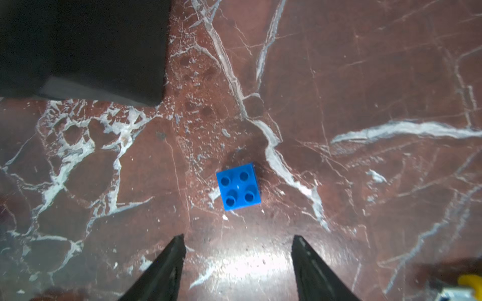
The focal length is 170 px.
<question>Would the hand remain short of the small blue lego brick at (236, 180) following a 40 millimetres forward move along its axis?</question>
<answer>yes</answer>
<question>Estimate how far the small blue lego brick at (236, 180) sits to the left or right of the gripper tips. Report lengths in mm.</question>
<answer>left: 1</answer>
